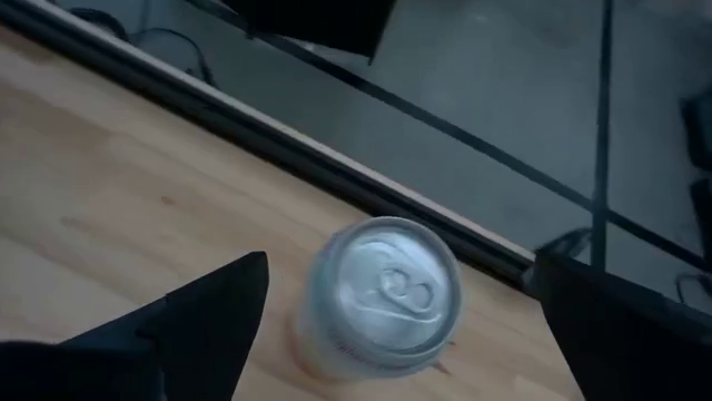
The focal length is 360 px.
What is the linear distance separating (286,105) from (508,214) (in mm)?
976

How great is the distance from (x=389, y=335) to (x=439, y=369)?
0.465ft

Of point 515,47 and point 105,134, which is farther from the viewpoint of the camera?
point 515,47

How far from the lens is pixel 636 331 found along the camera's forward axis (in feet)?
0.225

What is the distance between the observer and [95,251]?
0.735 feet

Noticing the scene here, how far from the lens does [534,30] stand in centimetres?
217.4

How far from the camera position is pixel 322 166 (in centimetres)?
28.6

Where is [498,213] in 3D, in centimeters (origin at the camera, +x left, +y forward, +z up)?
(-53.9, 142.4, -4.2)

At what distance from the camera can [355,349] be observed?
127mm

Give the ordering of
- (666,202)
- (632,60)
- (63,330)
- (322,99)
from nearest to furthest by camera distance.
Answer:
(63,330) < (322,99) < (666,202) < (632,60)

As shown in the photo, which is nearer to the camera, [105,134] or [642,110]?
[105,134]

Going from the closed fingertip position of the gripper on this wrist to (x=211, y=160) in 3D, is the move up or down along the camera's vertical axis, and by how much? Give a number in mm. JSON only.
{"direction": "up", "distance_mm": 50}

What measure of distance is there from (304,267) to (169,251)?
89 mm

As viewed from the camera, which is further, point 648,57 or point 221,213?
point 648,57

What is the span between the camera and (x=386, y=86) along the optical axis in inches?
63.23

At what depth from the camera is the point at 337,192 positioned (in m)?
0.289

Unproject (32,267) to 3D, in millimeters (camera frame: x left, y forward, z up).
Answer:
(195, 211, -39)

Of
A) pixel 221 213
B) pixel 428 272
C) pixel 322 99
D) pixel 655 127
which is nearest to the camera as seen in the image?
pixel 428 272

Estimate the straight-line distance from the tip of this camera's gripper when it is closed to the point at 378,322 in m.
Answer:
0.032

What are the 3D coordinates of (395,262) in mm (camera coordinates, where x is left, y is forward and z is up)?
(-13, 142, -23)

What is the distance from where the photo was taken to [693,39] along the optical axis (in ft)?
8.890

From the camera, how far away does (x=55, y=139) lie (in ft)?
0.820

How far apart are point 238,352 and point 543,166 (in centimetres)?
176.8

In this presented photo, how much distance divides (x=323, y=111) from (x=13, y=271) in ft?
4.248

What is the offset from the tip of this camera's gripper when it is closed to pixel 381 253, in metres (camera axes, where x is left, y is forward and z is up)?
(0.003, 0.033, -0.001)

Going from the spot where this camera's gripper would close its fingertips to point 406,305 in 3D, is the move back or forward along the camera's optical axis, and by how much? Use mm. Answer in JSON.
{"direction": "forward", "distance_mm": 26}

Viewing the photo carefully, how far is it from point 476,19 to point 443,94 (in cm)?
73.2
